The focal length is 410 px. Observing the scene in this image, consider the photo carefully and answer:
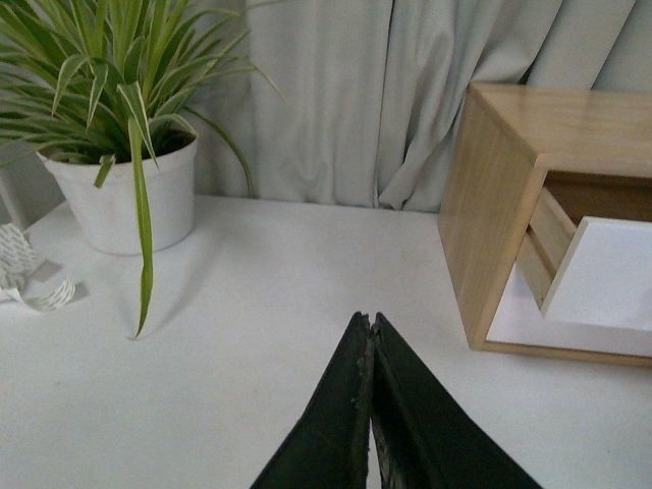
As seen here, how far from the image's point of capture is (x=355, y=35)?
505 mm

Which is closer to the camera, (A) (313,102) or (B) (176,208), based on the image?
(B) (176,208)

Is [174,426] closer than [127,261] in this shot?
Yes

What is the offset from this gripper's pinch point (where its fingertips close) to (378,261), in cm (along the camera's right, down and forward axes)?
(6.0, -0.4, 43.7)

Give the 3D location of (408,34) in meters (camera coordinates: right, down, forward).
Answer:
(0.097, -0.254, 0.475)

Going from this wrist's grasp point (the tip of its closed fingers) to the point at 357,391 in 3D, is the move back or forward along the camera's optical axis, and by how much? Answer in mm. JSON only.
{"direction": "back", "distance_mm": 31}

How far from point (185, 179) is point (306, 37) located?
9.42 inches

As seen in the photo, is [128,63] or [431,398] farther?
[128,63]

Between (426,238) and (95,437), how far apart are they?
0.458 metres

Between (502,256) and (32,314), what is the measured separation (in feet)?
1.540

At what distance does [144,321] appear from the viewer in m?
0.394

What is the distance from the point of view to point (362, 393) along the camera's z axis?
0.231ft

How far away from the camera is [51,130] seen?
15.97 inches

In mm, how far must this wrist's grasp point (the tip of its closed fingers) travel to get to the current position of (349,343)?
19

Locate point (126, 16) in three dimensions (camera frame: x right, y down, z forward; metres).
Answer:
(-0.195, -0.229, 0.395)

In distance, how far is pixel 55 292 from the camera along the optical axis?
1.453 ft

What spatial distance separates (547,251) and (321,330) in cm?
23.1

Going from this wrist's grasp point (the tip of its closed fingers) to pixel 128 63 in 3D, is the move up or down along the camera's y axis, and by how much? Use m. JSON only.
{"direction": "up", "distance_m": 0.183}

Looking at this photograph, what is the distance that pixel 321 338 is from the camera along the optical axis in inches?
16.44

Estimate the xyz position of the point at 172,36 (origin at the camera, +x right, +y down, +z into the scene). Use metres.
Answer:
(-0.162, -0.226, 0.427)

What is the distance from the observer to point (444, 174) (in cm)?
60.2

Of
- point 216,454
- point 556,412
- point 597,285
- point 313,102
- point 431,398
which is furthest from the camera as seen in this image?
point 313,102

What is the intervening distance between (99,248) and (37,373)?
0.188 metres

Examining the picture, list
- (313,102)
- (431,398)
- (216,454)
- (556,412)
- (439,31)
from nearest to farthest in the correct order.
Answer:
1. (431,398)
2. (216,454)
3. (556,412)
4. (439,31)
5. (313,102)

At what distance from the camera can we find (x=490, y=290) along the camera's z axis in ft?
1.211

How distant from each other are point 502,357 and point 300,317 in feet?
0.691

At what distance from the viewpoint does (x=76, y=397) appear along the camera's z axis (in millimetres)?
348
